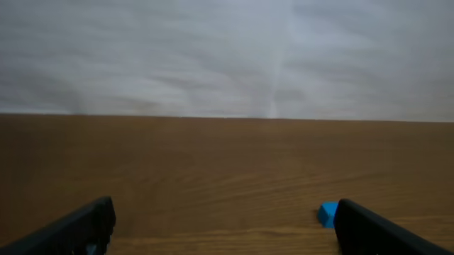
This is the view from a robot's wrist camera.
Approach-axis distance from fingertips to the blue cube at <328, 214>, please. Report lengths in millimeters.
192 mm or so.
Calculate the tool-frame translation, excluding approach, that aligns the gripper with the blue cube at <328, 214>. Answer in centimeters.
It's 15.0 cm to the right and 19.9 cm down.
